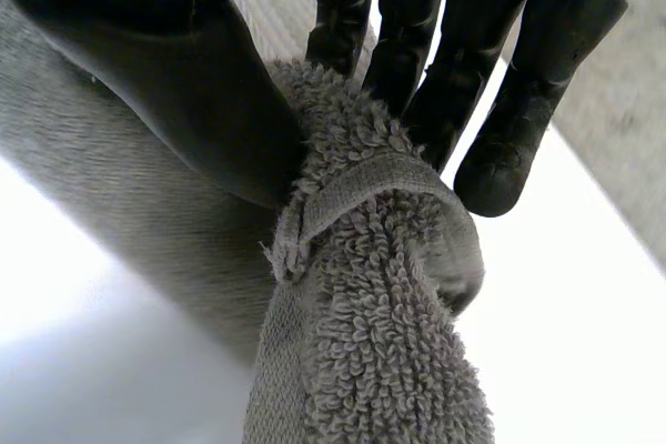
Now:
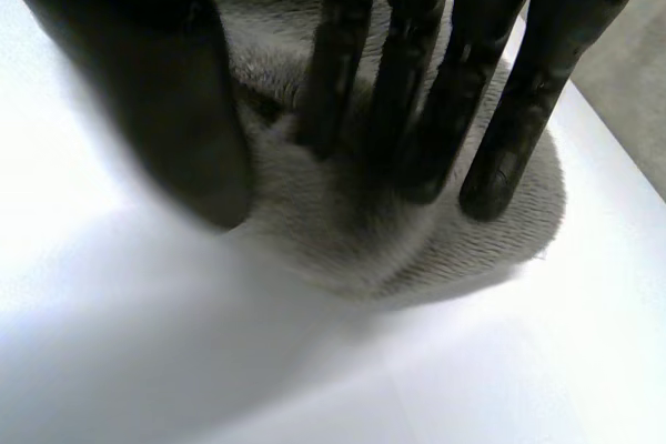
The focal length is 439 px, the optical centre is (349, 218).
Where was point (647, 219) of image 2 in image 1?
[558, 173]
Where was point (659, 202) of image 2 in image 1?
[572, 157]
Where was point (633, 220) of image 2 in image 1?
[543, 174]
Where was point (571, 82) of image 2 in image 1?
hidden
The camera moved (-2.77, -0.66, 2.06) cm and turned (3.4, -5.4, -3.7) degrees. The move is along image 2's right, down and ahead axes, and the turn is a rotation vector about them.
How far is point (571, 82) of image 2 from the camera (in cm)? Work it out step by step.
Match in image 1: hidden, so can't triangulate
Estimated depth: about 62.3 cm
